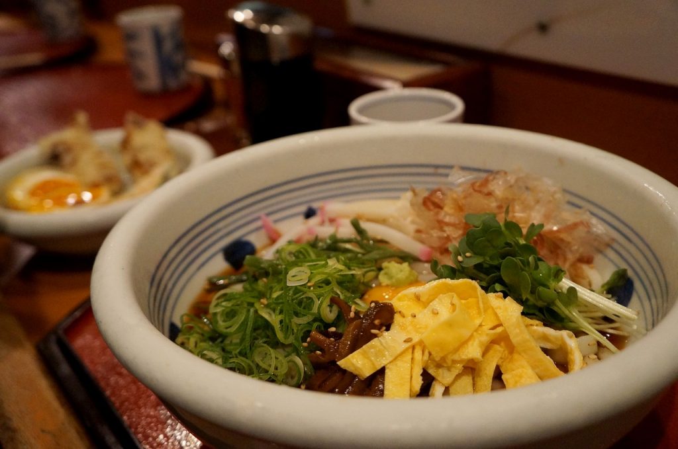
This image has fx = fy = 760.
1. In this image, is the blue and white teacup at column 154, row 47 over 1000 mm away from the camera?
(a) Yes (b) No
b
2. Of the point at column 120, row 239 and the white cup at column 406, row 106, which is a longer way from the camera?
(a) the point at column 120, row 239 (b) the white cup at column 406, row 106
b
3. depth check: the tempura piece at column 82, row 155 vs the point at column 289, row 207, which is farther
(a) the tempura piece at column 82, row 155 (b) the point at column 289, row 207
a
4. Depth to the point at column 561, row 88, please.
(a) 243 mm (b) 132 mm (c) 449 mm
c
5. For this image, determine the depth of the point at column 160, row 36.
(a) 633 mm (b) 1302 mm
a
